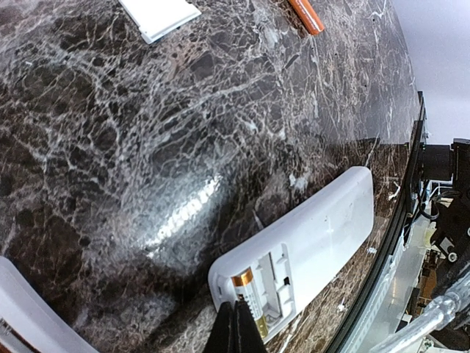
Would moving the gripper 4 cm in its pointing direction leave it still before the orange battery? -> Yep.
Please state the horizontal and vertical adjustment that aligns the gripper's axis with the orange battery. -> Pointing the fingers straight at the orange battery calls for a shift of 4.2 cm to the right and 12.7 cm up.
